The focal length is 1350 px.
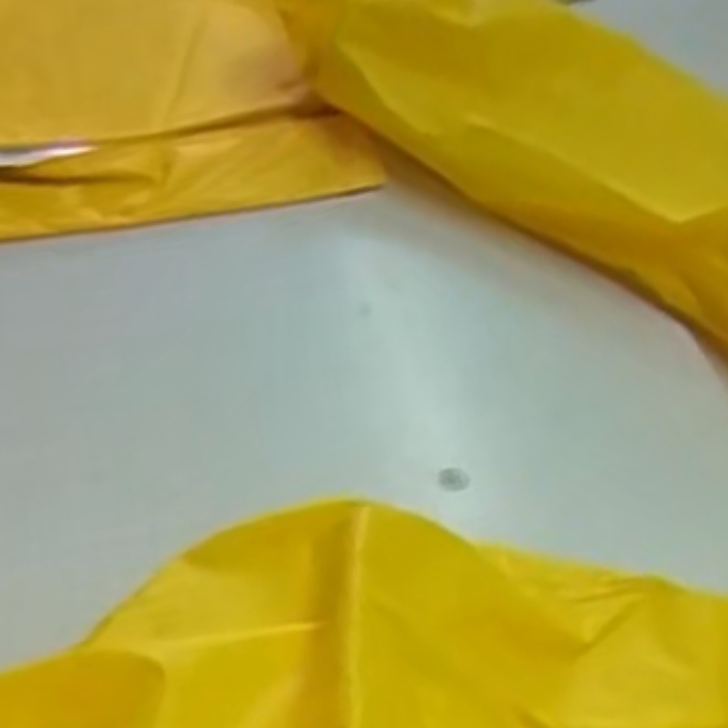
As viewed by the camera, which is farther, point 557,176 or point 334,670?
point 557,176

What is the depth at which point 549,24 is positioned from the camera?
2.735 feet

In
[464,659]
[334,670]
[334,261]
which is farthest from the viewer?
[334,261]

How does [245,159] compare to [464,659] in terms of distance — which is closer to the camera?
[464,659]

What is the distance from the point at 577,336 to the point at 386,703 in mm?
400

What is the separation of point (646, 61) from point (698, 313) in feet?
0.589

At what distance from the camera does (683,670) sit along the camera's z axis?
459mm

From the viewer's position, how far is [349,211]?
2.606 feet

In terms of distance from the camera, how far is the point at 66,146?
79.0cm

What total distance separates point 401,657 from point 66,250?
43.3 centimetres

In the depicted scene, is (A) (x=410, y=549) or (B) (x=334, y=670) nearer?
(B) (x=334, y=670)

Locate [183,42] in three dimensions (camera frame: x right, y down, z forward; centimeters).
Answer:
(-12.2, -21.7, 90.0)

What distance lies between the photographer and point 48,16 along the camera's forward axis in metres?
0.908

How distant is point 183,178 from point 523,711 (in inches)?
17.73

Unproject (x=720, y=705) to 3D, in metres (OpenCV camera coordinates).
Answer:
(0.115, 0.111, 0.456)

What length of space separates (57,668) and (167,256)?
1.369 feet

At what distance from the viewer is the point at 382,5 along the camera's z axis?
80.7 centimetres

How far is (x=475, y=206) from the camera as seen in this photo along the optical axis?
2.641 feet

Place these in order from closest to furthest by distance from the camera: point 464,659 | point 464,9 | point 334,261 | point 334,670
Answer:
point 334,670
point 464,659
point 334,261
point 464,9

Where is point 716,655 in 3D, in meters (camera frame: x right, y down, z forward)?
(0.117, 0.098, 0.469)

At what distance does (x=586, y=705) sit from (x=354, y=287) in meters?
0.331

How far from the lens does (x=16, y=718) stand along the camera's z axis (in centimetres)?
35.3

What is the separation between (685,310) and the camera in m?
0.759
